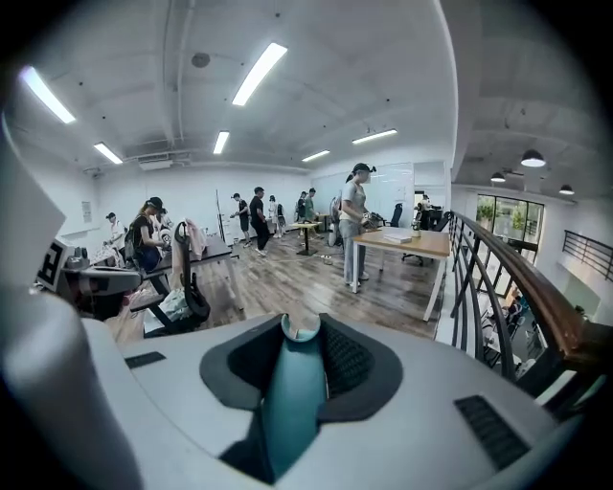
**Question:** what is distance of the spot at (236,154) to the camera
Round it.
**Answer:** About 4.4 meters.

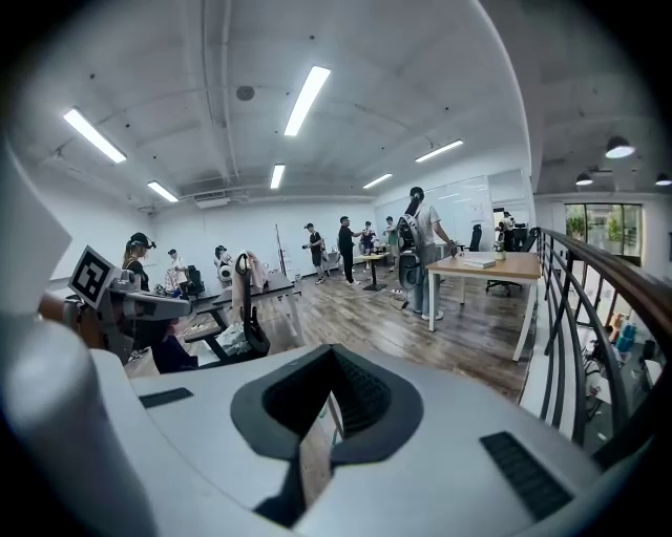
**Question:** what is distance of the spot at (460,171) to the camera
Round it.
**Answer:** About 3.3 meters.

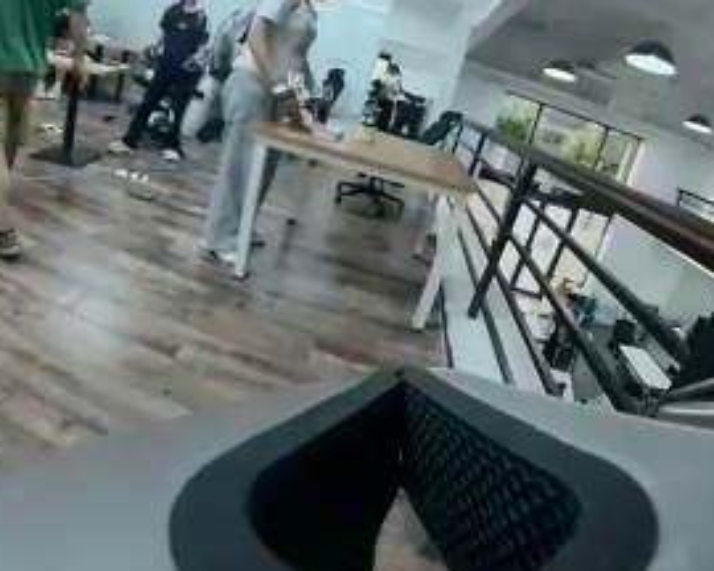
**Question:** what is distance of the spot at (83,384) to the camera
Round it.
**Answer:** About 1.2 meters.

